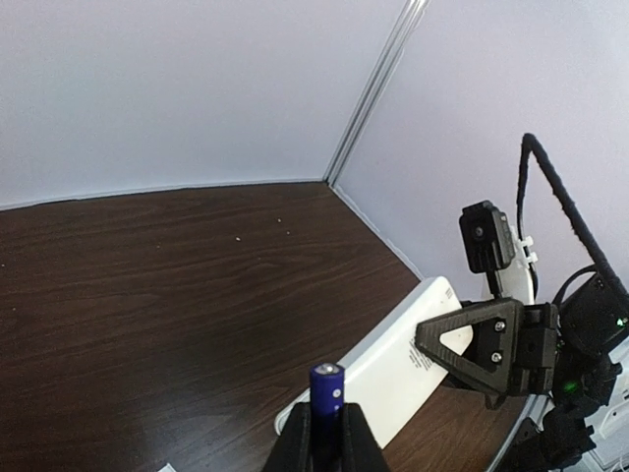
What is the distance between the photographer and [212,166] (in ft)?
2.14

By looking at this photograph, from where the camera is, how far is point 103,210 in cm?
47.6

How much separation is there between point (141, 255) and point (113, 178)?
0.19m

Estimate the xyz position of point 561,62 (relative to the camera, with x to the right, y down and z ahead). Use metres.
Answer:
(0.444, -0.341, 0.439)

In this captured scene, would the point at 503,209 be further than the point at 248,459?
Yes

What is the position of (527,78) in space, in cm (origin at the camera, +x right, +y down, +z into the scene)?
(39.4, -32.3, 49.9)

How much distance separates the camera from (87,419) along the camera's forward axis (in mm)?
252

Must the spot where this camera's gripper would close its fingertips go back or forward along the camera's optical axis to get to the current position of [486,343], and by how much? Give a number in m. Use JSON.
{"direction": "forward", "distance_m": 0.101}

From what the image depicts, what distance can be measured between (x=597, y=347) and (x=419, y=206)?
0.56 metres

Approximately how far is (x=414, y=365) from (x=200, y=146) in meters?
0.58

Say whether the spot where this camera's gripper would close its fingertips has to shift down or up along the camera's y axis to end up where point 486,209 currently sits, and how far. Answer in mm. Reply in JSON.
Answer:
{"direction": "up", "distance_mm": 80}

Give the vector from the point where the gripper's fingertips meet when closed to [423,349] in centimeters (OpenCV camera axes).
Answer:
(5.6, 0.6, 8.2)

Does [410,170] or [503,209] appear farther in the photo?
[410,170]

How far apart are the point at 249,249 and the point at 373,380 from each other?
42.2 cm

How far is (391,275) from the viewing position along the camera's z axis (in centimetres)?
65.3

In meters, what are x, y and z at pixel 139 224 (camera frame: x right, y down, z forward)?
(-0.303, -0.035, 0.488)

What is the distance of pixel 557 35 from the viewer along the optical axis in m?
0.43

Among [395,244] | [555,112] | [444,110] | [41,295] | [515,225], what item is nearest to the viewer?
[41,295]

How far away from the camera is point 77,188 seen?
0.48 metres

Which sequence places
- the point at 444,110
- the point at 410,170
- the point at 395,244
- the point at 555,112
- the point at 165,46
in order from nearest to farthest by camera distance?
the point at 165,46
the point at 555,112
the point at 444,110
the point at 410,170
the point at 395,244

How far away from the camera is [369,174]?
2.740 ft

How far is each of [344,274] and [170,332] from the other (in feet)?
1.07

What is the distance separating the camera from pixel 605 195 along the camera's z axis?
1.417 feet

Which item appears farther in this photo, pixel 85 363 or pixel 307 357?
pixel 307 357

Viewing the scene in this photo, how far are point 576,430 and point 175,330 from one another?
551mm

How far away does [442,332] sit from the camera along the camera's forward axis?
18.0 cm

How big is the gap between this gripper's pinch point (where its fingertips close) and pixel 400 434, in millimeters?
369
